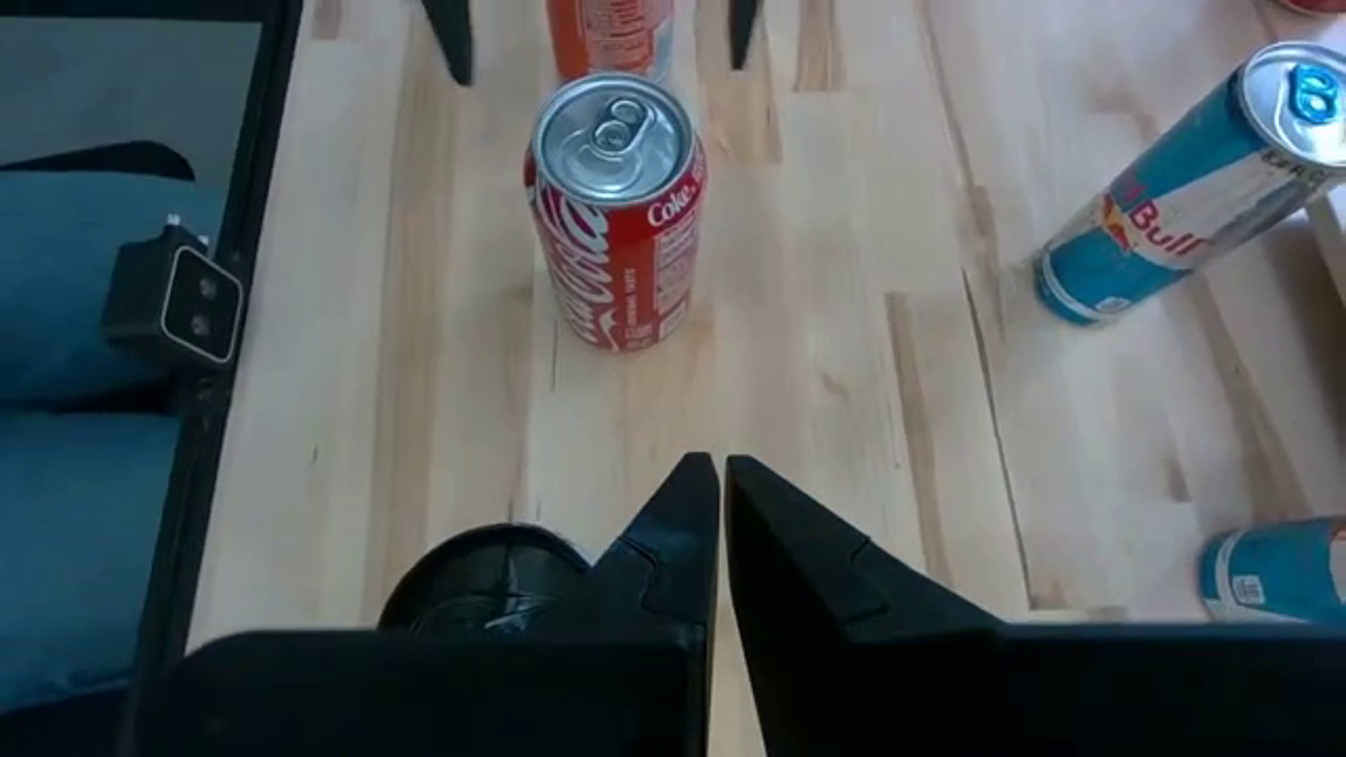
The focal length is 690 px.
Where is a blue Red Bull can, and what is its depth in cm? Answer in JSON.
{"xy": [1246, 160], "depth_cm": 23.1}
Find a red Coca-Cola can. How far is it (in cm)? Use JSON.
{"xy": [615, 165], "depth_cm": 22.5}
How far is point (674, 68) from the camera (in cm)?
39.1
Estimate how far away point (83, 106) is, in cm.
124.9
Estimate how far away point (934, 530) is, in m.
0.31
